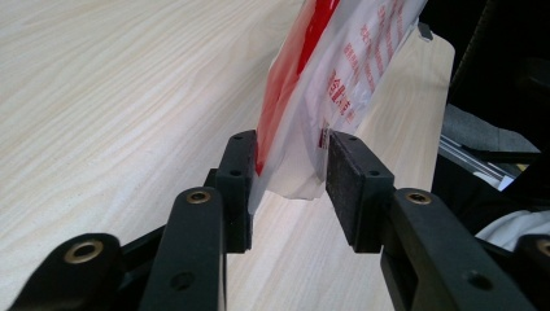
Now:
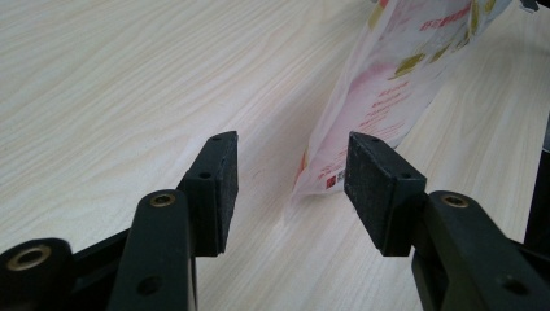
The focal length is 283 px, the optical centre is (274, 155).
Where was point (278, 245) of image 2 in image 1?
hidden
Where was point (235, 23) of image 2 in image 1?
[161, 62]
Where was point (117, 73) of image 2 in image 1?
[31, 124]
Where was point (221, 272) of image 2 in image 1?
out of view
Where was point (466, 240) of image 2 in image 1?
on the gripper
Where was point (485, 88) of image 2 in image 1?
[392, 115]
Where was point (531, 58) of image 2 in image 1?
[427, 85]
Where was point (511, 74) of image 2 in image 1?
[412, 100]
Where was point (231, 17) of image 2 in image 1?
[156, 55]
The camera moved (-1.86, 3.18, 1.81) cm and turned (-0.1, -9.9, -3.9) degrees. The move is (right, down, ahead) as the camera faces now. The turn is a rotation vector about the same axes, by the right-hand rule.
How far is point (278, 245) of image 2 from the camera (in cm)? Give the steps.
Same point in image 1: hidden, so can't triangulate
Estimated depth ≈ 17.6 cm
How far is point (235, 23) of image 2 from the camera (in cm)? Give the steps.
Same point in image 1: (161, 62)
Lens distortion: small
Without the rotation = (161, 62) rotated by (0.1, 9.9, 3.9) degrees = (221, 61)
Parallax in y = 61 - 23 = 38 px
Pixels from centre = 61 - 155 = -94 px
Depth = (focal length · move down - pixels from centre · move ahead) / parallax = (283 · 3.18 - (-94) · 1.81) / 38 = (899.94 - (-170.14)) / 38 = 1070.08 / 38 = 28.2 cm
